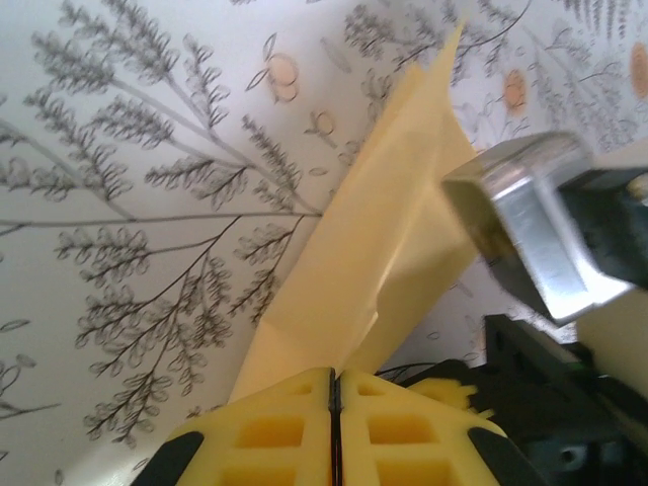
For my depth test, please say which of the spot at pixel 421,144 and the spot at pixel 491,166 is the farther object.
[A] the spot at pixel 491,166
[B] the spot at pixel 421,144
B

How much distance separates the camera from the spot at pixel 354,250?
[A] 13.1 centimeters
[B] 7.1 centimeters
A

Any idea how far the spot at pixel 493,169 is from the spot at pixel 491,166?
0.2 centimeters

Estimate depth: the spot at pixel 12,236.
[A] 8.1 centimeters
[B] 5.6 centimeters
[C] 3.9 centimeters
A

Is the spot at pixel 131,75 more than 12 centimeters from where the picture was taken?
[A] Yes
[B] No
B

